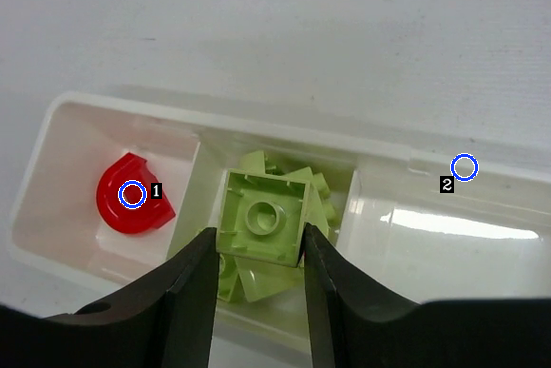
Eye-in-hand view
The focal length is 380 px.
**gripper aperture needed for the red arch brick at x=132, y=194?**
4.2 cm

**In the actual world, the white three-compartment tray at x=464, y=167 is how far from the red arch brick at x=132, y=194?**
18.4 cm

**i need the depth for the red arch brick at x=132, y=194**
23.2 cm

